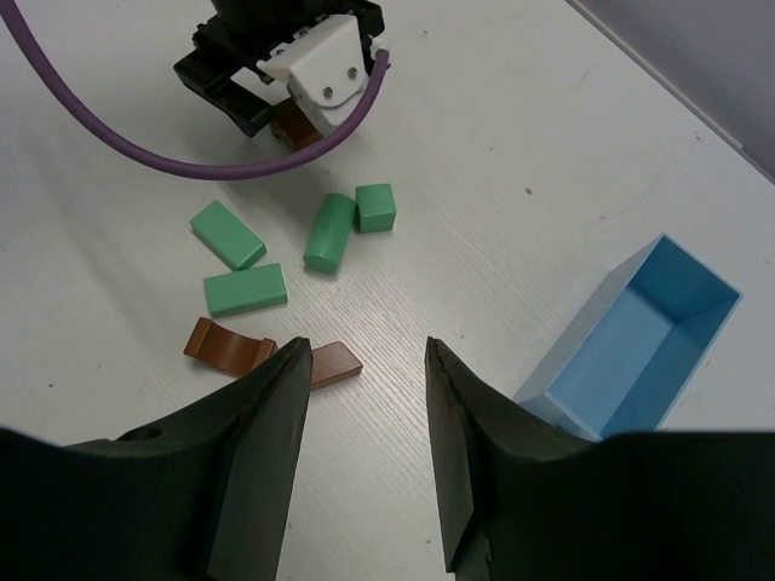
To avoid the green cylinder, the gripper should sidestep right.
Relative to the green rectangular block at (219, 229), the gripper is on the right.
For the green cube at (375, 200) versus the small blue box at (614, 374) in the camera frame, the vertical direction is up.
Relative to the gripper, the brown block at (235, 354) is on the left.
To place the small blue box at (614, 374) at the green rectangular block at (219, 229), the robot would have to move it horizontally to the left in the image.
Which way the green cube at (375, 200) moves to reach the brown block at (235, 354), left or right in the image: left.
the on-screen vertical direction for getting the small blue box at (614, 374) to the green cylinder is up
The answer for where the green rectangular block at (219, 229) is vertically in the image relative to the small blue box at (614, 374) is up.
